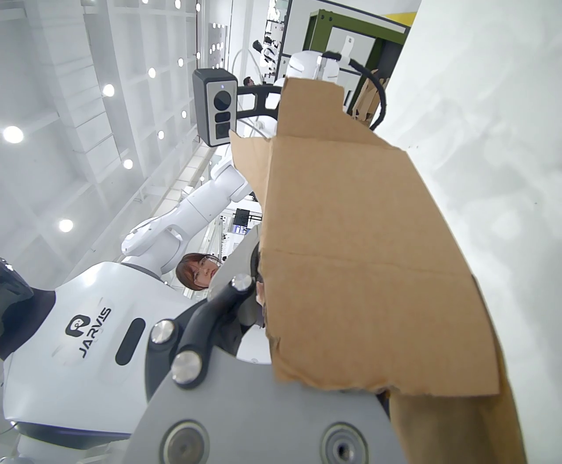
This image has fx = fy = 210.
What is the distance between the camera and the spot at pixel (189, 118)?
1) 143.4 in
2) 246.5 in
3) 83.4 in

2) 246.5 in

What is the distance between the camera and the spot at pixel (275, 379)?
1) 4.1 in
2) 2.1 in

2) 2.1 in

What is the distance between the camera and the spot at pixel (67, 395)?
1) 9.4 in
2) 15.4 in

1) 9.4 in

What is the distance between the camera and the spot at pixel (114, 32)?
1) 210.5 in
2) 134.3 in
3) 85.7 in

2) 134.3 in

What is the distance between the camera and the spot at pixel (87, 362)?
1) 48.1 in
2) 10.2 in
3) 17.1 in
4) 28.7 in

2) 10.2 in

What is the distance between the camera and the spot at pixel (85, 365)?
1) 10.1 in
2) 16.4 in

1) 10.1 in

